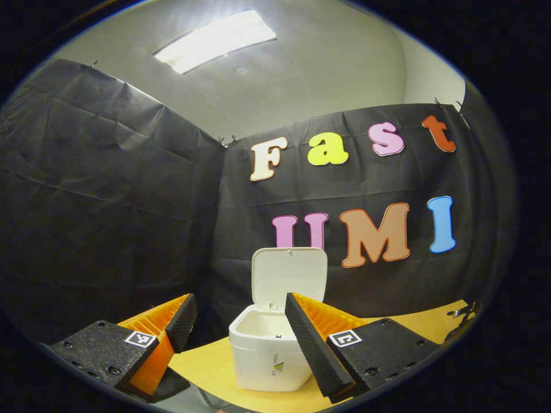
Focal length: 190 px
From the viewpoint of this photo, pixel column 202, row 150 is 1053 millimetres away.
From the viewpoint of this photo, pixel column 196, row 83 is 1762 millimetres away.
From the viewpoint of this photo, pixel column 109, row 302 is 359 millimetres away.
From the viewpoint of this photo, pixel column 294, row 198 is 948 millimetres away.
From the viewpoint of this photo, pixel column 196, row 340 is 741 millimetres away.
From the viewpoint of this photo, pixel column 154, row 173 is 675 millimetres away.
